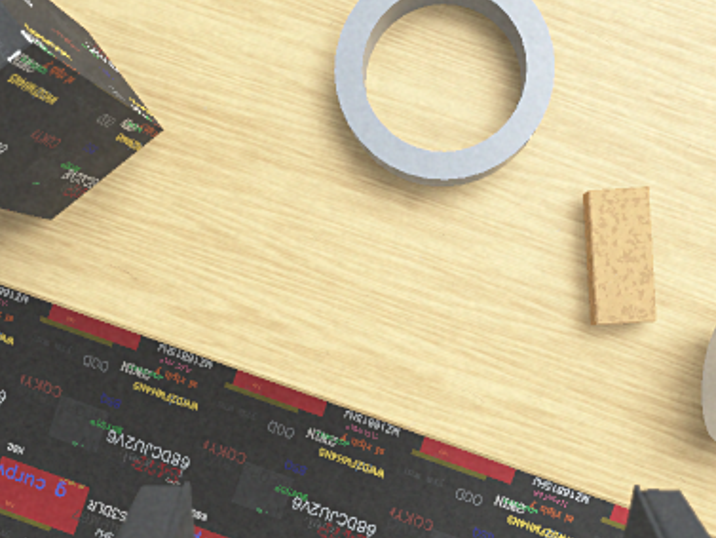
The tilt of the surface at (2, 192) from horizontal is 90°.
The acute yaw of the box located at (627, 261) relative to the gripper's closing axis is 85°.
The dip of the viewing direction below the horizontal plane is 85°.
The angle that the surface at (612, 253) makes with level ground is 0°.
